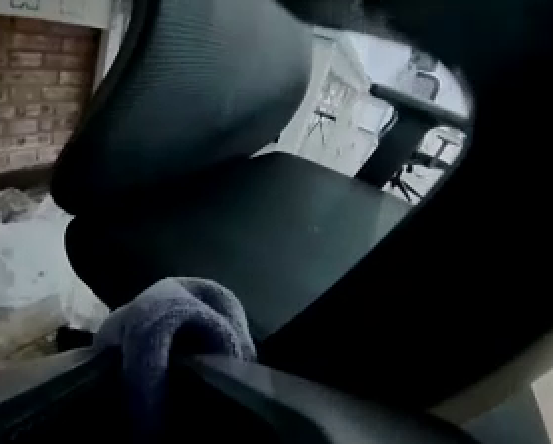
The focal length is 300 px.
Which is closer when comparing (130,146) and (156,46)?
(156,46)

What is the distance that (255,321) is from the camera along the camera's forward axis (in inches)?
7.34

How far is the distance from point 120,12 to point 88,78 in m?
0.312

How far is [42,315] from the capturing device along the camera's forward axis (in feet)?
1.643

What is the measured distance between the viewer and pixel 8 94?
0.597 metres

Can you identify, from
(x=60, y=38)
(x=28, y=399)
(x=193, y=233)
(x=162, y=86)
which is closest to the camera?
(x=28, y=399)

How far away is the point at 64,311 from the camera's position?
0.535 m

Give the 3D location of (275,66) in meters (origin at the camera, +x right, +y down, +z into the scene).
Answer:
(0.009, -0.196, 0.372)

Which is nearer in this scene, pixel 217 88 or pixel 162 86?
pixel 162 86

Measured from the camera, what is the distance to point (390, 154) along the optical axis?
57.7 centimetres

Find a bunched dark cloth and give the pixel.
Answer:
(178, 305)

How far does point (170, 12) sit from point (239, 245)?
0.183 metres

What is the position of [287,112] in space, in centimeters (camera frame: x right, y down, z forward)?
(2.5, -18.5, 51.8)

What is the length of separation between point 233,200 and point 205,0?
0.199 m

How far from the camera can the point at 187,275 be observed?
0.642ft

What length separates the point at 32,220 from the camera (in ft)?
1.897

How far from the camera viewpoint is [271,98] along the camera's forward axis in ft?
1.360

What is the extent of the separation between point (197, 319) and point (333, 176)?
18.87 inches
